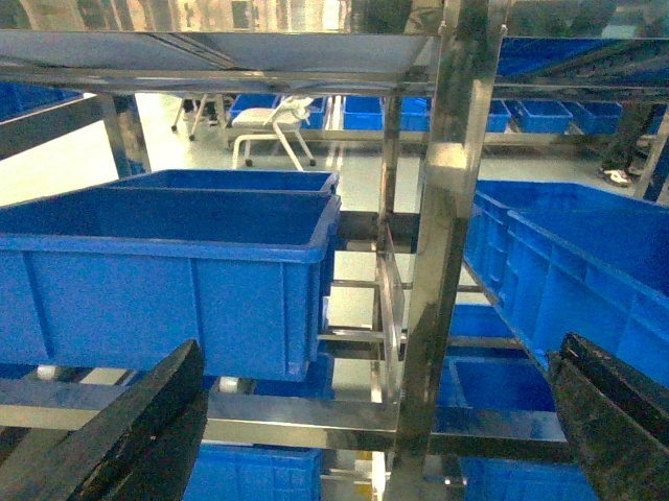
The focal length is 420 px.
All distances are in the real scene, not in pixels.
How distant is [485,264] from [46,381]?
2.258 ft

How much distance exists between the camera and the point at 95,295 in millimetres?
475

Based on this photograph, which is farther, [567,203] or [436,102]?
[567,203]

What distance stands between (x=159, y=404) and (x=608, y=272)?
442 millimetres

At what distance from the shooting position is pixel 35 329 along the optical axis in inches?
19.55

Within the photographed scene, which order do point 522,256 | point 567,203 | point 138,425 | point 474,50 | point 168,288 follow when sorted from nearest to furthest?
point 138,425, point 474,50, point 168,288, point 522,256, point 567,203

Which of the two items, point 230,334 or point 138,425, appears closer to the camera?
point 138,425

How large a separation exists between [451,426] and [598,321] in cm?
19.1

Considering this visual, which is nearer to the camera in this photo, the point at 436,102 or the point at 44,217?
the point at 436,102

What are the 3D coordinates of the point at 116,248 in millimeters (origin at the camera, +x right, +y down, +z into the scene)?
(-236, -10, 439)

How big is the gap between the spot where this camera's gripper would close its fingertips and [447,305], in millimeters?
277

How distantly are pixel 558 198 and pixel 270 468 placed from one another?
0.946 m

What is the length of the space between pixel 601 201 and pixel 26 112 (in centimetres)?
125.6

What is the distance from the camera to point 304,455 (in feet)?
2.321

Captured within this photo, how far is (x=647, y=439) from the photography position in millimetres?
71

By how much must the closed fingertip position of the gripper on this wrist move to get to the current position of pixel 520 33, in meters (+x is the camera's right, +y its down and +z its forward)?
(0.104, -0.167, 0.170)

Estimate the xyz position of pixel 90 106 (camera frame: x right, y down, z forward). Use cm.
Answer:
(-60.1, -36.1, 100.0)

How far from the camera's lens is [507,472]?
701 millimetres

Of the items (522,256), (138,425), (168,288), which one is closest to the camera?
(138,425)

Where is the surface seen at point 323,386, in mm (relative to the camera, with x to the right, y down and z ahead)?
(-45, 287, 944)

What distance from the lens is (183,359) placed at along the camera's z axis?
90 mm

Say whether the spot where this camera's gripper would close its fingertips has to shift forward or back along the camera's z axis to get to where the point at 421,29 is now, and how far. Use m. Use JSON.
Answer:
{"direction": "forward", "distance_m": 0.165}

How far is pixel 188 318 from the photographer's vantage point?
0.475 m

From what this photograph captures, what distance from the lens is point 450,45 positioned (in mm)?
263

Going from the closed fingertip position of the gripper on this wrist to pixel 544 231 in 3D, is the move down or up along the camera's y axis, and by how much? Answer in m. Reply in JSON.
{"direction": "up", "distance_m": 0.058}

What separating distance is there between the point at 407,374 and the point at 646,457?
1.120 ft

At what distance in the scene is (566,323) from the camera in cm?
49.6
